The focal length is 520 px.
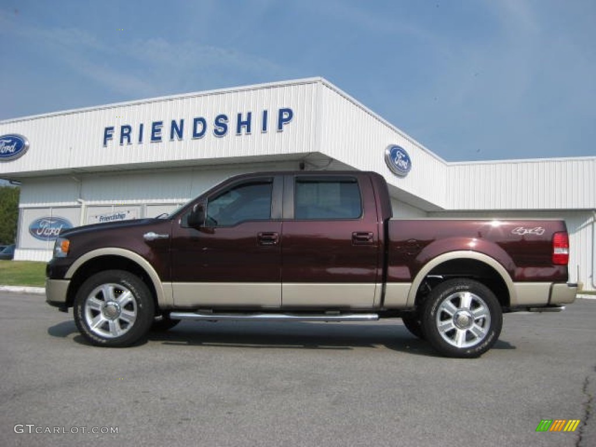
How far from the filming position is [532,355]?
5836mm

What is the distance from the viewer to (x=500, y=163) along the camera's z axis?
1073 inches

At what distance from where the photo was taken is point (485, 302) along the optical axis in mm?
5523

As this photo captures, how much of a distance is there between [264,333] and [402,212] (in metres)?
19.8

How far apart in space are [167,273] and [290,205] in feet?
5.11

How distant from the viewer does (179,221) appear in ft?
19.2

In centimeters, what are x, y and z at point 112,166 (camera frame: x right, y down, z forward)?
(-736, -225, 2048)

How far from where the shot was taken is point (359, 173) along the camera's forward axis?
237 inches

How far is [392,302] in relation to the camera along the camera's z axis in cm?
558

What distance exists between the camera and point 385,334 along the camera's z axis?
734 centimetres

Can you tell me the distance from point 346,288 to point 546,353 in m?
2.54

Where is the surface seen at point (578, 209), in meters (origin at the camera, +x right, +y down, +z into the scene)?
(13.92, -0.68, 25.72)

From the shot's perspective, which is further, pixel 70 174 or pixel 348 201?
pixel 70 174

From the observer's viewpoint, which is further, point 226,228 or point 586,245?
point 586,245

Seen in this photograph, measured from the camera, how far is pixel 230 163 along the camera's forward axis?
18.9 metres

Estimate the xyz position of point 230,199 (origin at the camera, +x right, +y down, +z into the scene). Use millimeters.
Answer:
(-775, -278, 5969)

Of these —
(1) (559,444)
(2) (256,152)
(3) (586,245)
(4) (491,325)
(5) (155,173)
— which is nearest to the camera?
(1) (559,444)

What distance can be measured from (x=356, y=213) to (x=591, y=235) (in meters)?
24.5

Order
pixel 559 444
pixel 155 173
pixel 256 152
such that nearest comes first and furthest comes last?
1. pixel 559 444
2. pixel 256 152
3. pixel 155 173

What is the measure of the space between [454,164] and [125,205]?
17.5m

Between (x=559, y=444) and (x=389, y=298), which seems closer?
(x=559, y=444)

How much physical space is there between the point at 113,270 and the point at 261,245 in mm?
1756

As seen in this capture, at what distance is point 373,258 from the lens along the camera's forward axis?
559 centimetres
